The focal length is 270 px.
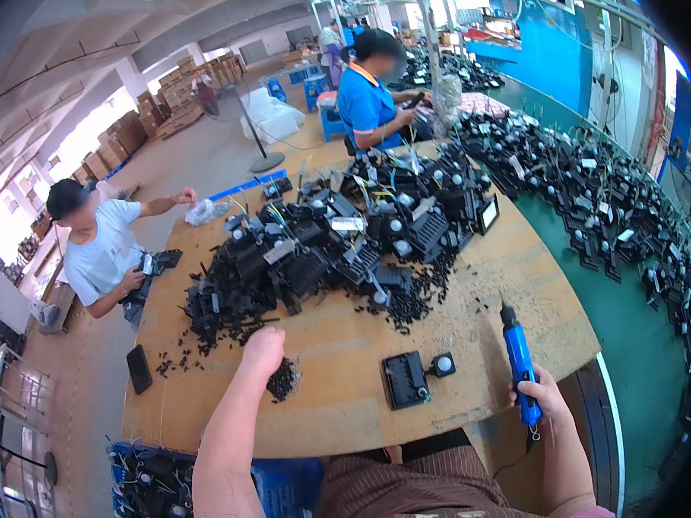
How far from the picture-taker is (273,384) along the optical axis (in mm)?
502

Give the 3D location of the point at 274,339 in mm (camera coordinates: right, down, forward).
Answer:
(-134, 154, 478)

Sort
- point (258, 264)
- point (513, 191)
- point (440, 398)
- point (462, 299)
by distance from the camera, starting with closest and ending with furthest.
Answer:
point (440, 398) < point (462, 299) < point (258, 264) < point (513, 191)

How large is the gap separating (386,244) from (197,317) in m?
0.519

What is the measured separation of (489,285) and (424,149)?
59.9cm

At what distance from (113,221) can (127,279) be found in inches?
11.24

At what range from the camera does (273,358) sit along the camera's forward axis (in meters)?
0.441

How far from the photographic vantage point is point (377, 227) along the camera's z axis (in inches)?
25.70

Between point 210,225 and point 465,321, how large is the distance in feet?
2.973

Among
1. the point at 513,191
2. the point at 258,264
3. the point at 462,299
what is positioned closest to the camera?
the point at 462,299

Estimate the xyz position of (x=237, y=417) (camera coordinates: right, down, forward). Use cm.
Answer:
(-15.8, 24.0, 32.4)

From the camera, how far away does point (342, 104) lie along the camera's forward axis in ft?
3.477

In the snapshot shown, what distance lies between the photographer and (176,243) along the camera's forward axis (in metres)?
0.896

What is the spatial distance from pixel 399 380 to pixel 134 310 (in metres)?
1.165

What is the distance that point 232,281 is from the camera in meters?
0.636

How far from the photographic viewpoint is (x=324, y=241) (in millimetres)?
642

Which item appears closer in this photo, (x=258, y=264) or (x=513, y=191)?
(x=258, y=264)

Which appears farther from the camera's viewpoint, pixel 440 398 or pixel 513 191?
pixel 513 191

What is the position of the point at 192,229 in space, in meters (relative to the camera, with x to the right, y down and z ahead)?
(-0.609, -0.122, 0.934)

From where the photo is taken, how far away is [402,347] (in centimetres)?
51.5

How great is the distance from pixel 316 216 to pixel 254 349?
0.360 m

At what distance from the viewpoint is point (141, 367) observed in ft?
1.818
